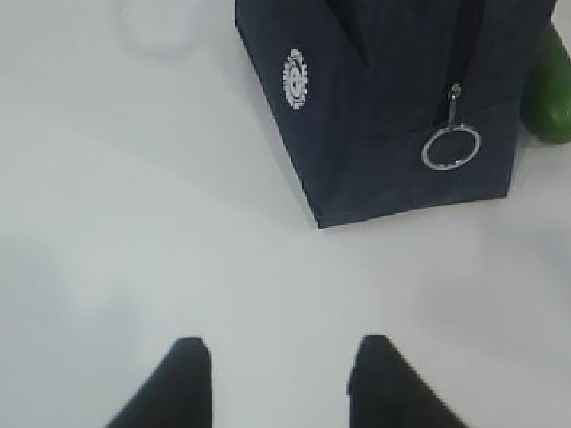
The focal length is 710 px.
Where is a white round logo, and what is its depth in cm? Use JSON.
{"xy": [295, 79], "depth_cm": 43.3}
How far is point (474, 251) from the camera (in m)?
0.436
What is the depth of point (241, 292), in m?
0.427
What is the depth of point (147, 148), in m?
0.499
